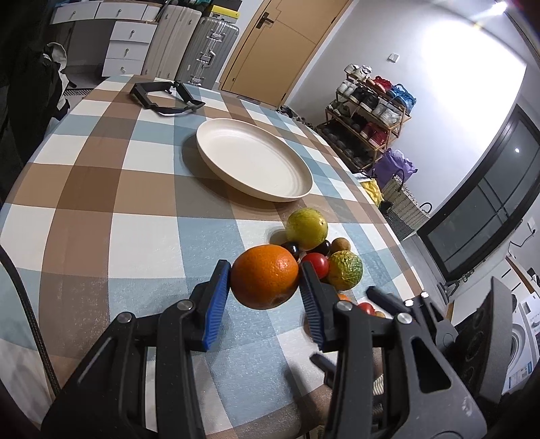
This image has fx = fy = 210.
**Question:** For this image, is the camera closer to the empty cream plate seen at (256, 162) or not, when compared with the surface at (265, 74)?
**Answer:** yes

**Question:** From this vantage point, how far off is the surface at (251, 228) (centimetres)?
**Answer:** ~26.5 cm

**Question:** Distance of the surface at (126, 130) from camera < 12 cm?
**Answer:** no

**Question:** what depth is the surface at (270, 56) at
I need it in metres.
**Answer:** ~2.057 m

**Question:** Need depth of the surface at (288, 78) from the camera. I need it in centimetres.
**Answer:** ~237.5 cm

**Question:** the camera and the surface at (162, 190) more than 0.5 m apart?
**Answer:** no

